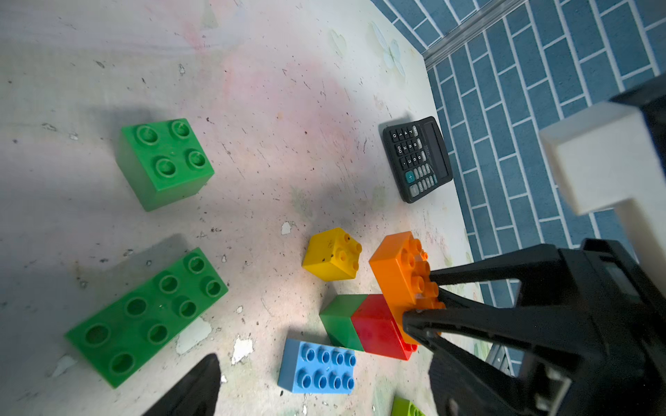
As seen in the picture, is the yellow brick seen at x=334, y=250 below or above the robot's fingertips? above
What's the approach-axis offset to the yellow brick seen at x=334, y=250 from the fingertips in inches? 3.8 inches
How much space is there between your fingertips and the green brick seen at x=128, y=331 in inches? 3.7 inches
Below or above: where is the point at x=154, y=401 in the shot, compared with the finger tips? below
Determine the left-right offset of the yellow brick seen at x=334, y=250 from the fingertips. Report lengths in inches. right: 0.3 inches
